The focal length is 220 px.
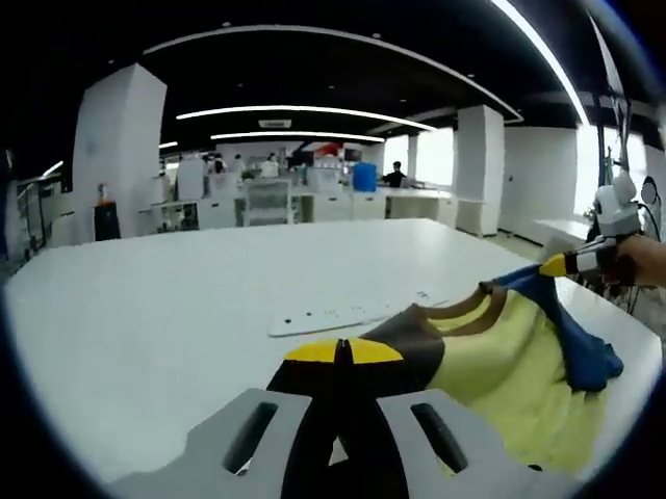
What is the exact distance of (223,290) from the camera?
34.6 centimetres

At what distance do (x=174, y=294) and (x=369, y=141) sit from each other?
630.0 cm

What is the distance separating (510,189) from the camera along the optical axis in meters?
3.611

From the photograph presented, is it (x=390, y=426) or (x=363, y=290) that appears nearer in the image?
(x=390, y=426)

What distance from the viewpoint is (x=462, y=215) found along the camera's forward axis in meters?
3.746

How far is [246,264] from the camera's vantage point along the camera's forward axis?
17.84 inches

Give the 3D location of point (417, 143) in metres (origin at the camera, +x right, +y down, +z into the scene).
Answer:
(1.981, -2.702, 5.179)

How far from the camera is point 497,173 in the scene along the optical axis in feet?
10.936

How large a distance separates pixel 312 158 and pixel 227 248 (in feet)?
18.036

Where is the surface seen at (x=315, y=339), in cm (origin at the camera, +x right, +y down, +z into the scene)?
(-3.3, 11.5, 25.4)

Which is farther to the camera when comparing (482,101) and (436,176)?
(436,176)

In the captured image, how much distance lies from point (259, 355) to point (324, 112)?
18.530ft

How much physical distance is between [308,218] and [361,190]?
2.335 feet

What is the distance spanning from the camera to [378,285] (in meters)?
0.389

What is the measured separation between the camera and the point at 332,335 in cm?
26.3

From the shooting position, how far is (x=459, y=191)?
3.858 m

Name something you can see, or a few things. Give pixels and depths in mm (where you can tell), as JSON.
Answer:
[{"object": "thin white template strip", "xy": [350, 312], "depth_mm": 310}, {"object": "white tabletop", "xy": [156, 322]}, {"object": "garment", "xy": [501, 360]}]

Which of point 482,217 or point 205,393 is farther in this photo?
point 482,217
